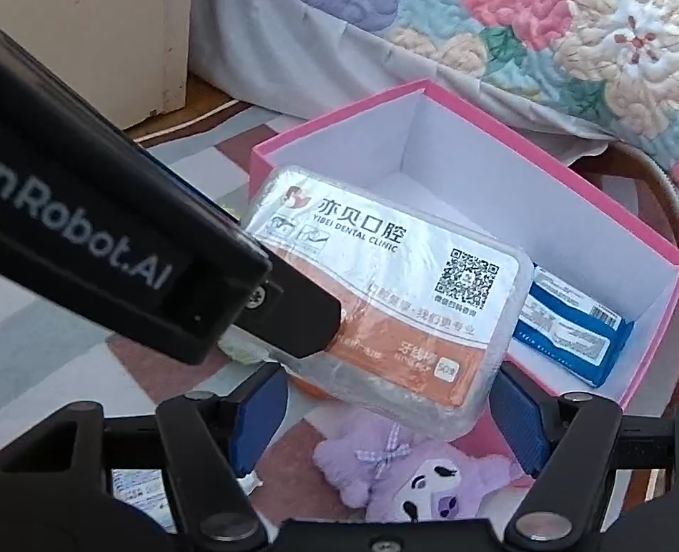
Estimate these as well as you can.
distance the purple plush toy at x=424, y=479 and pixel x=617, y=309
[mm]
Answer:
approximately 254 mm
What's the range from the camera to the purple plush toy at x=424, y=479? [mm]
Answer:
approximately 290 mm
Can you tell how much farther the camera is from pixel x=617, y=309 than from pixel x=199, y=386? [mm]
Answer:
approximately 78 mm
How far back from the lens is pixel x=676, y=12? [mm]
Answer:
approximately 287 mm
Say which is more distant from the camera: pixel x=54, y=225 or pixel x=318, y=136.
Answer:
pixel x=318, y=136
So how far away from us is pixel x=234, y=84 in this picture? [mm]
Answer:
approximately 558 mm
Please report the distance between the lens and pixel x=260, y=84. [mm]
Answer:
approximately 544 mm
